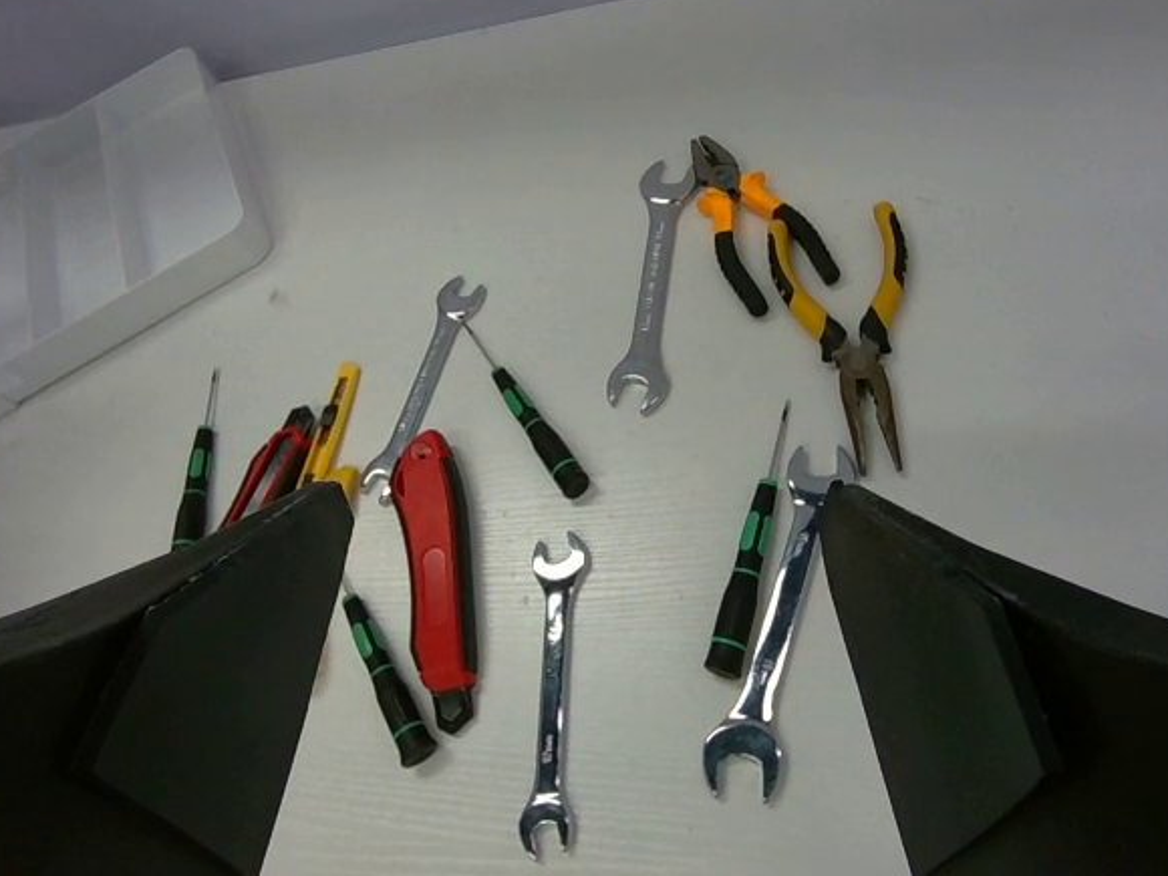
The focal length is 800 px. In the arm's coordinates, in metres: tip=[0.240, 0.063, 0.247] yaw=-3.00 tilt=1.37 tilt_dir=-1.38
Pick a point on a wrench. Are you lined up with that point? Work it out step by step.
Wrench: pixel (774, 615)
Spot straight below the gripper: (733, 692)
Offset right in the picture ≈ 0.023 m
Offset up in the picture ≈ 0.033 m
Picture right, in the arm's axes = (cos(yaw), sin(yaw)) = (cos(-3.00), sin(-3.00)) = (-0.990, -0.141)
Picture up, in the arm's axes = (-sin(yaw), cos(yaw)) = (0.141, -0.990)
Move = offset right * picture right + offset up * picture up = 0.023 * (-0.990, -0.141) + 0.033 * (0.141, -0.990) = (-0.018, -0.036) m
Goal = tip + move = (0.240, 0.063) + (-0.018, -0.036) = (0.222, 0.027) m
Length of the move = sqrt((-0.018)^2 + (-0.036)^2) = 0.040 m
Lined up (within 0.02 m)? 0.040 >= 0.02, so no
